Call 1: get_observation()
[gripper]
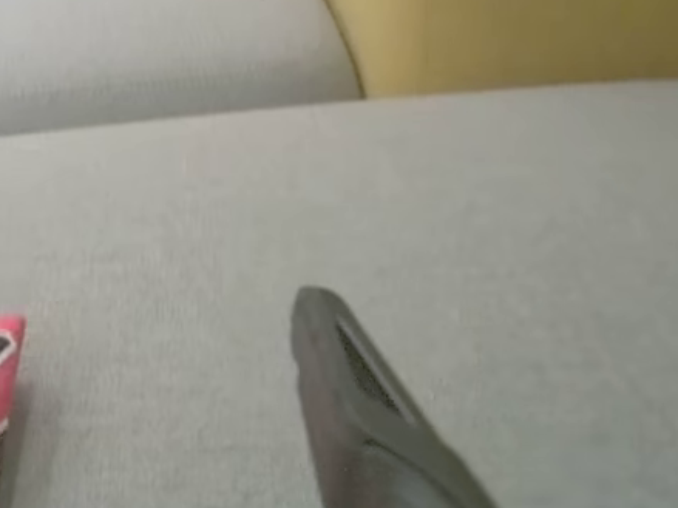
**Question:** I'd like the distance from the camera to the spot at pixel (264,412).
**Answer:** 285 millimeters.

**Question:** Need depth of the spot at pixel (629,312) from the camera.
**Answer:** 339 millimeters.

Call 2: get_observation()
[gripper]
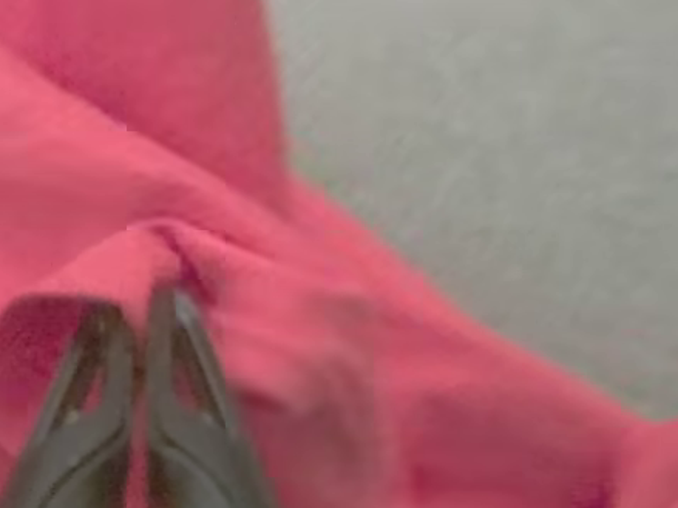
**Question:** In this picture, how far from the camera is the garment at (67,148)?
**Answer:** 116 millimeters.

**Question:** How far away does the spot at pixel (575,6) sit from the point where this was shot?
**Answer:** 268 millimeters.

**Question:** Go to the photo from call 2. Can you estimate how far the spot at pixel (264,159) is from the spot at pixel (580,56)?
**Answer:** 143 millimeters.

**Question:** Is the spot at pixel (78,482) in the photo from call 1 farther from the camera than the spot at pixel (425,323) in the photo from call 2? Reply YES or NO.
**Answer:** YES.

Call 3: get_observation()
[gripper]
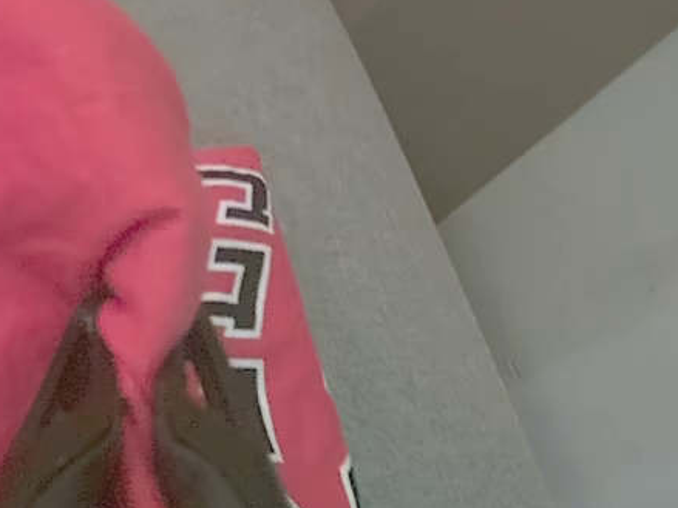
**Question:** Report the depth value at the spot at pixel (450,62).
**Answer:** 466 millimeters.

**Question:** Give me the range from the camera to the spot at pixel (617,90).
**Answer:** 548 millimeters.

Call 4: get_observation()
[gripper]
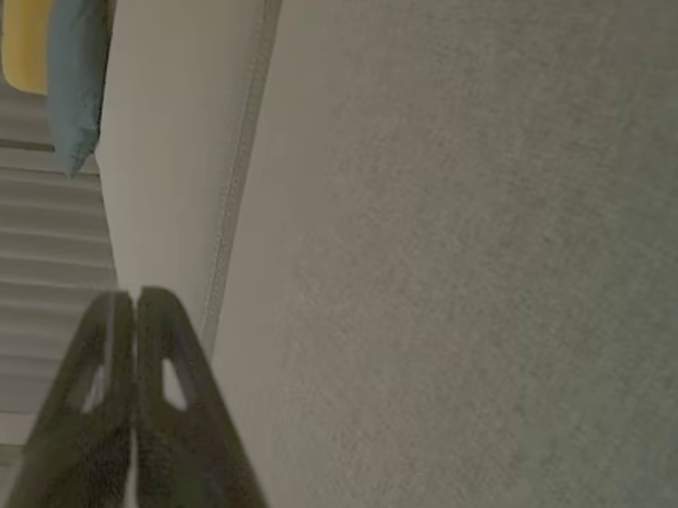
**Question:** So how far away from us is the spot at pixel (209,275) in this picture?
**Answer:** 690 millimeters.

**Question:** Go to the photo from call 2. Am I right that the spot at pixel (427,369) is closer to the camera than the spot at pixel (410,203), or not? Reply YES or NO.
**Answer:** YES.

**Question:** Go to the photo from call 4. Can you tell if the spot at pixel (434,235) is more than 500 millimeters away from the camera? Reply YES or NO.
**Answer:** NO.

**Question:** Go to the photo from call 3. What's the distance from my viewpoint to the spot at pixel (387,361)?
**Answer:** 255 millimeters.

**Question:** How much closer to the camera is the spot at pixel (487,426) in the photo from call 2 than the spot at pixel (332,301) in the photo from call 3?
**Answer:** 106 millimeters.

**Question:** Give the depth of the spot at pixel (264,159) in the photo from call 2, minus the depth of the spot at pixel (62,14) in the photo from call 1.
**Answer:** -570 millimeters.

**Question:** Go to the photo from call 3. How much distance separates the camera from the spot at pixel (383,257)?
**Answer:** 284 millimeters.

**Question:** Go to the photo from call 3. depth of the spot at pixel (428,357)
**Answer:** 267 millimeters.

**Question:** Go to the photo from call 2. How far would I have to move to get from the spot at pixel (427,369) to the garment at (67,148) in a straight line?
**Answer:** 78 millimeters.

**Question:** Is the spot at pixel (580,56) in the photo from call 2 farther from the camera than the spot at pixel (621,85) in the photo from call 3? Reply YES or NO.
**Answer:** NO.

